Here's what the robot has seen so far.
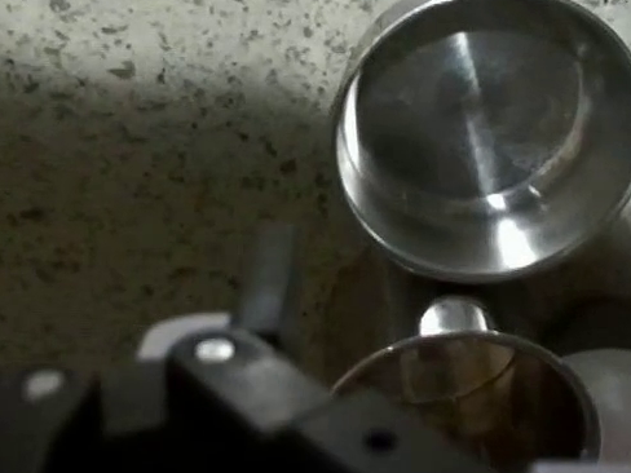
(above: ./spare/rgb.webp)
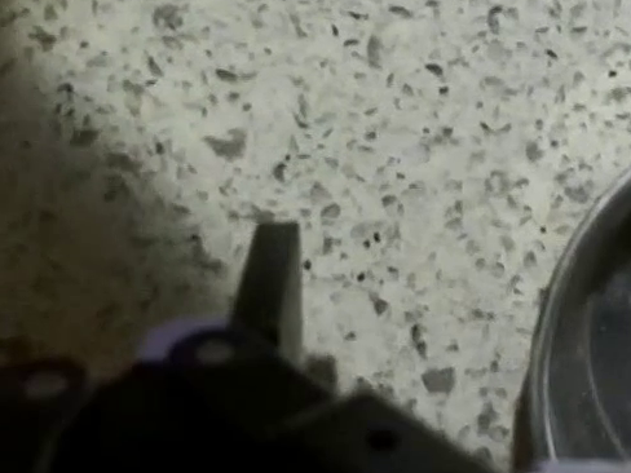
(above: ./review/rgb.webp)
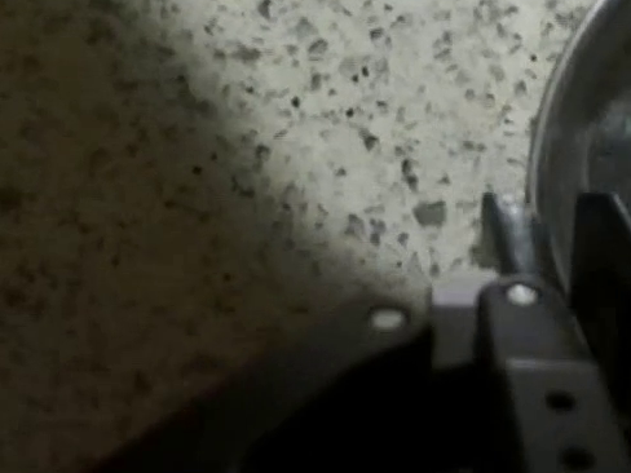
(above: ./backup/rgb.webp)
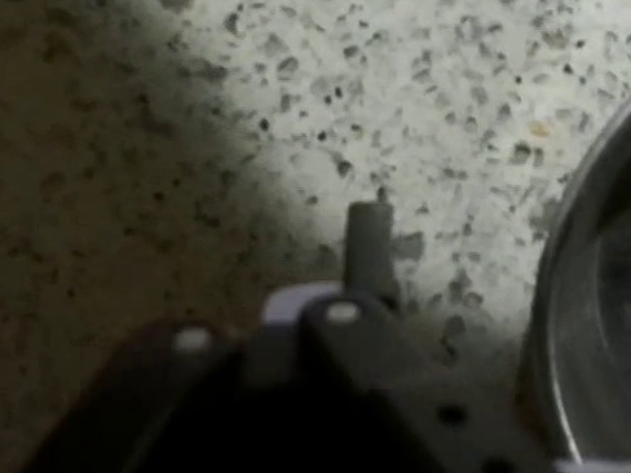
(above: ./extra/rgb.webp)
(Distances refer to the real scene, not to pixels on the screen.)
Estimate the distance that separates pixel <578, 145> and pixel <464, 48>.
3.0 centimetres
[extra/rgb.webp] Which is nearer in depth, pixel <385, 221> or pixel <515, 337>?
pixel <385, 221>
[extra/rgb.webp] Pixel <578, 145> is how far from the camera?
18.4 centimetres
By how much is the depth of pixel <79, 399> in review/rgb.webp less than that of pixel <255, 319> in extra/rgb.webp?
9.6 centimetres
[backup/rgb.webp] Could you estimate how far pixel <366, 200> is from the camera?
21.2 centimetres
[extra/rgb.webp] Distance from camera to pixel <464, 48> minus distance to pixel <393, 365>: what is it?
7.5 centimetres
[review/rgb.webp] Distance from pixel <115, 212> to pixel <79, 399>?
11.7 centimetres
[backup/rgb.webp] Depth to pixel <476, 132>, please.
20.3 centimetres
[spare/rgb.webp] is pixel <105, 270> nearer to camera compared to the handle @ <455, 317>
nope
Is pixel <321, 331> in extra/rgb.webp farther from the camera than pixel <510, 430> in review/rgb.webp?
nope
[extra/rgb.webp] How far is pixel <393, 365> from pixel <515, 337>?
9.2 centimetres
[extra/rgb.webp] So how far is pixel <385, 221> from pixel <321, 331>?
3.8 centimetres
